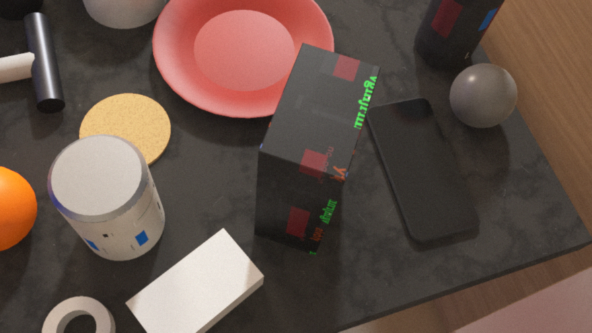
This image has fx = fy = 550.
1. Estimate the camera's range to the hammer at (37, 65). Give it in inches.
about 21.6 inches
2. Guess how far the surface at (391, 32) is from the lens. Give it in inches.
about 25.2 inches
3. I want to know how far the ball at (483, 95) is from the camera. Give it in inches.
about 21.2 inches
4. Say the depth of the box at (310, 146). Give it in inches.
about 14.5 inches
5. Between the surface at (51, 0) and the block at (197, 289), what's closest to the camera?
the block at (197, 289)
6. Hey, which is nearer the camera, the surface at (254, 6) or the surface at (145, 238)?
the surface at (145, 238)
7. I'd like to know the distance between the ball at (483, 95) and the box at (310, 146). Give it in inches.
about 9.8 inches
